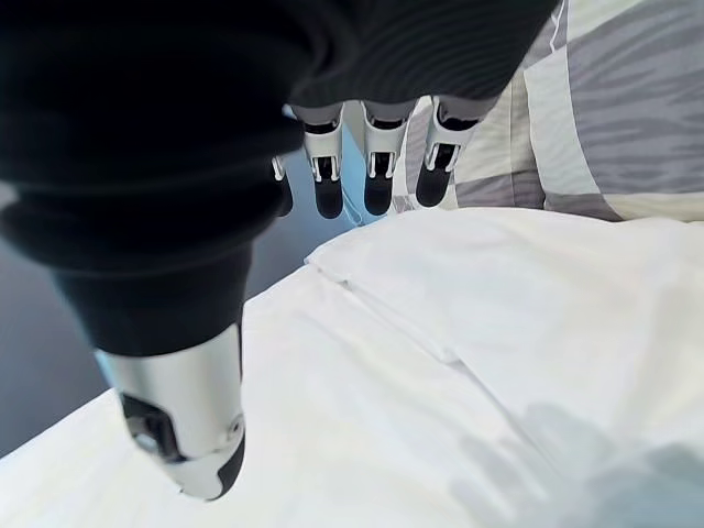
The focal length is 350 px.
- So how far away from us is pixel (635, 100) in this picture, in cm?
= 28.3
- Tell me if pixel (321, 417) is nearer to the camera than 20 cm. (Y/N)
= N
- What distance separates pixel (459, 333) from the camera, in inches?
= 13.0
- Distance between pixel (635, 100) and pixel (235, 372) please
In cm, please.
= 37.7
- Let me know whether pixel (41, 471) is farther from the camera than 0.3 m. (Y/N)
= Y
